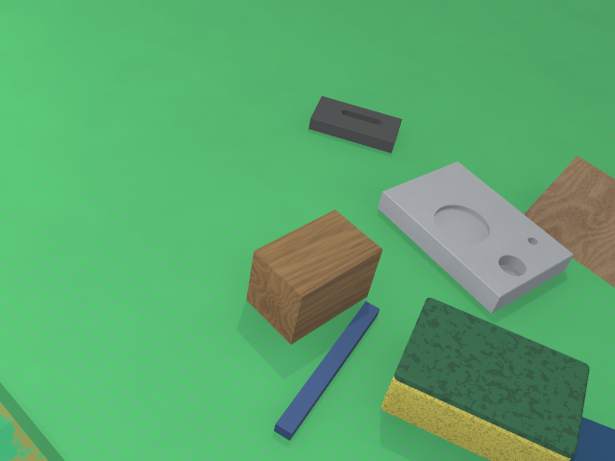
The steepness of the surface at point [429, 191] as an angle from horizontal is 0°.
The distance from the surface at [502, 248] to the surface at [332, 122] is 17.2 centimetres.
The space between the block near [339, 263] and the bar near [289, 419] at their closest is 0.5 centimetres.
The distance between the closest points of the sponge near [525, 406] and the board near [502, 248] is 4.3 centimetres.
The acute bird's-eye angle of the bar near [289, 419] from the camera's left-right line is 60°.
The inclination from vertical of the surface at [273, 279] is 0°.
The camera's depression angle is 43°.
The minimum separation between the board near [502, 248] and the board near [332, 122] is 4.5 centimetres.
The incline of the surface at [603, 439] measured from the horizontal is 0°.
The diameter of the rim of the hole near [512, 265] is 1.9 centimetres.
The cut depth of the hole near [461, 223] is 0.3 centimetres.
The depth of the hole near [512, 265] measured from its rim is 1.0 centimetres.
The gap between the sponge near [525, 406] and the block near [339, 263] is 3.8 centimetres.
